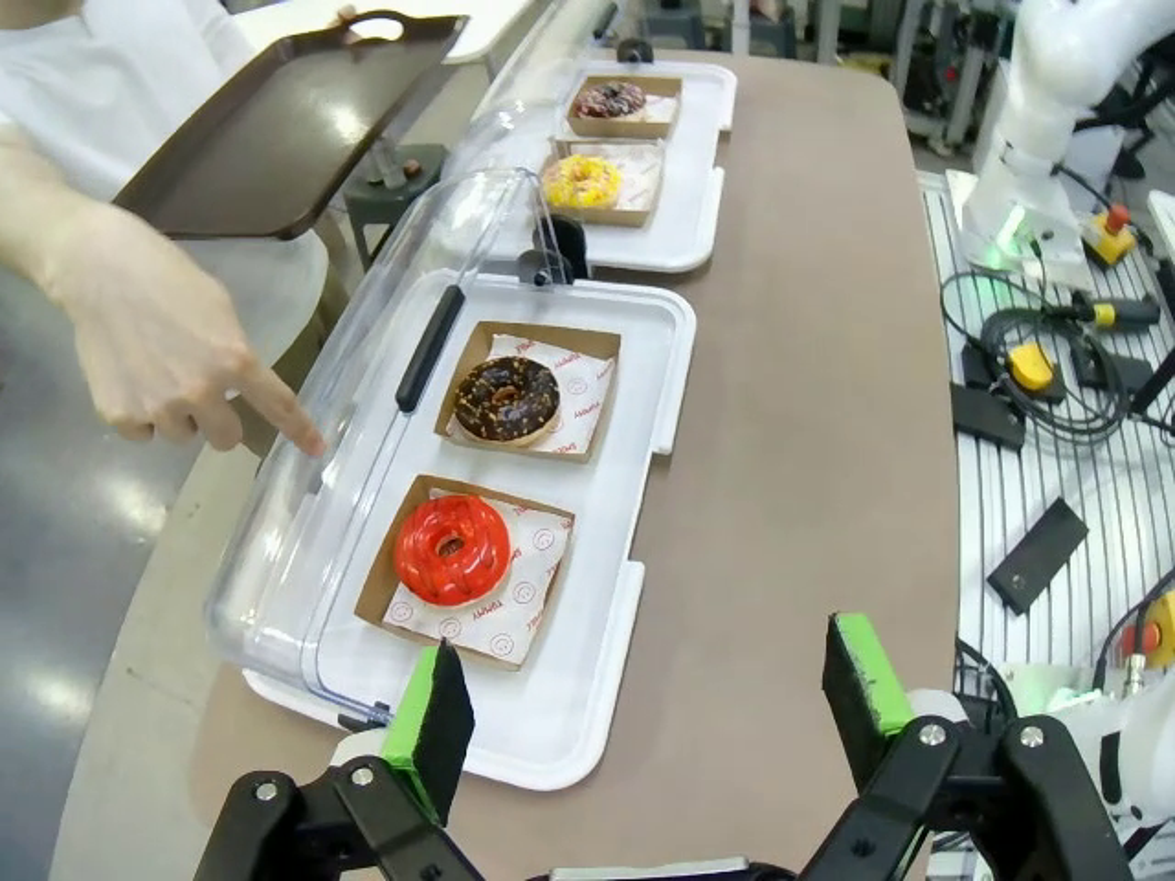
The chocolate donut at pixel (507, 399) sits 57 centimetres from the camera.
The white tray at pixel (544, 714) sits 45 centimetres from the camera.
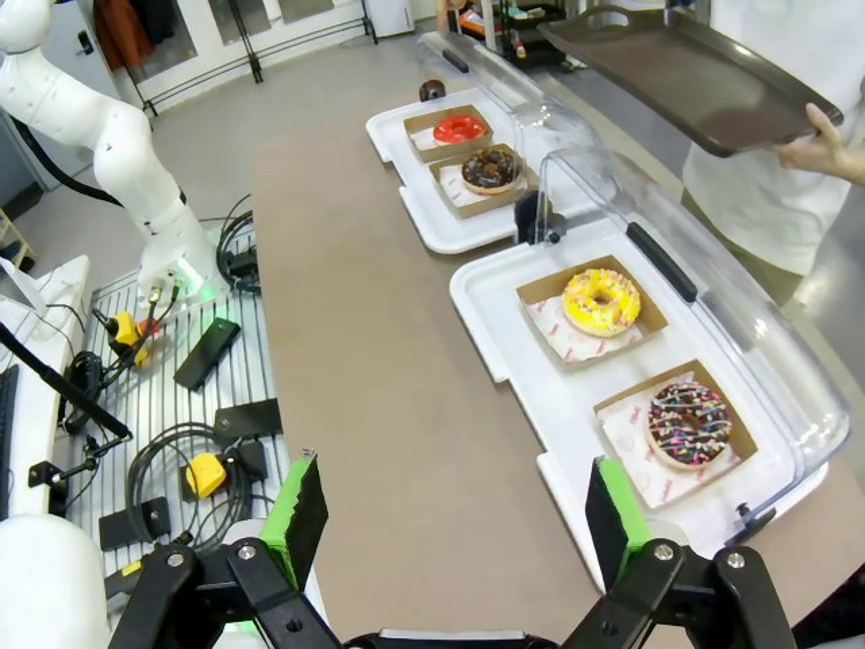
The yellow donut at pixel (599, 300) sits 57 centimetres from the camera.
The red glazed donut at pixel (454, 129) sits 84 centimetres from the camera.
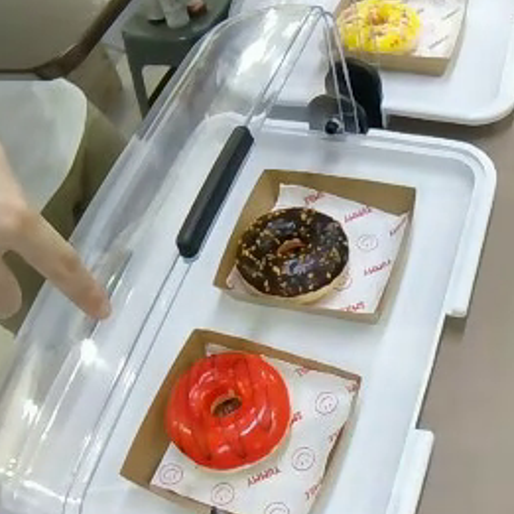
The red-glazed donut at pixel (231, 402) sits 52 centimetres from the camera.
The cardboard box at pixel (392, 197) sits 61 centimetres from the camera.
